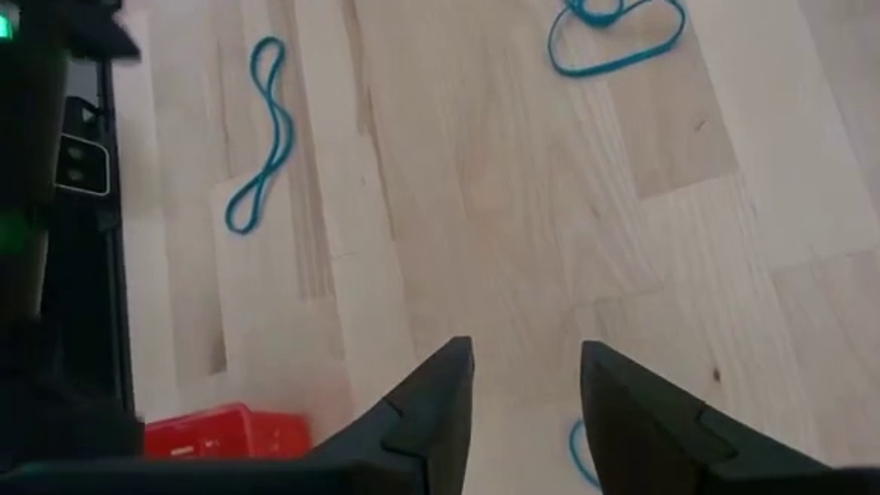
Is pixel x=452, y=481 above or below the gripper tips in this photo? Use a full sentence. Pixel x=452, y=481 appears below the gripper tips in the photo.
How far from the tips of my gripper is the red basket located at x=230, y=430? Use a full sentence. Measured at the fingertips, my distance to the red basket is 21.0 cm.
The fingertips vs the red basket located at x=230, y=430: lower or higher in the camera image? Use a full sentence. The fingertips are higher in the camera image.
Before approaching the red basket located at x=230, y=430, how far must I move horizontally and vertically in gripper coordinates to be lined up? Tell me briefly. It's 14.2 cm to the left and 10.8 cm down.
